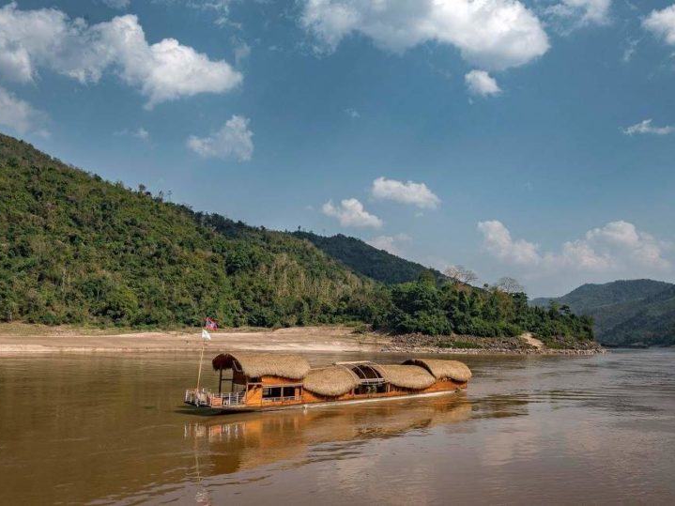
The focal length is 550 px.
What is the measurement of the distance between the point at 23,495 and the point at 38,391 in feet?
66.9

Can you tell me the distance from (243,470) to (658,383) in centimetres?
4690

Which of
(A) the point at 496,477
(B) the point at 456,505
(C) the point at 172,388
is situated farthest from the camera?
(C) the point at 172,388

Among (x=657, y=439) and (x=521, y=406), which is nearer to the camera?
(x=657, y=439)

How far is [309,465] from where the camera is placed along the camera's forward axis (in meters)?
19.1

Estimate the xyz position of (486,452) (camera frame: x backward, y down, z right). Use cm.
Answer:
(-2167, 784, 584)

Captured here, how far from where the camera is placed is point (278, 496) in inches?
614

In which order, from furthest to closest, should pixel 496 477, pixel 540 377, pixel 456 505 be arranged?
pixel 540 377 → pixel 496 477 → pixel 456 505

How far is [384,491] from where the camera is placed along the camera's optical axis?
53.4 feet

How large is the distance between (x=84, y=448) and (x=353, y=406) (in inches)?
636

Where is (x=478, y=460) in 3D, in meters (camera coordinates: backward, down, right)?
(-20.45, 7.67, 5.20)

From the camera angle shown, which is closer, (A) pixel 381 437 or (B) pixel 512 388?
(A) pixel 381 437

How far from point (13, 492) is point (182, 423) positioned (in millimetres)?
10416

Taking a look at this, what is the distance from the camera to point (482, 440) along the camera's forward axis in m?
24.0

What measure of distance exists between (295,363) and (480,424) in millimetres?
10124

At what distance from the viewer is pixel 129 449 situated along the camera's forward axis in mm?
20412

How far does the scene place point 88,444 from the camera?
20939 millimetres

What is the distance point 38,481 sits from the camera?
16321mm

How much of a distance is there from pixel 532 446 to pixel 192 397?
1644 centimetres

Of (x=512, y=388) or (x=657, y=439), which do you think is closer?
(x=657, y=439)

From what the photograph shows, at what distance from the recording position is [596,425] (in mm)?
28225

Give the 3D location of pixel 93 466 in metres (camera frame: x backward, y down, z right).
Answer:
(-18.07, 7.02, -8.03)

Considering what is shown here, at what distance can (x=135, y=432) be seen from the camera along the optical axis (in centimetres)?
2326
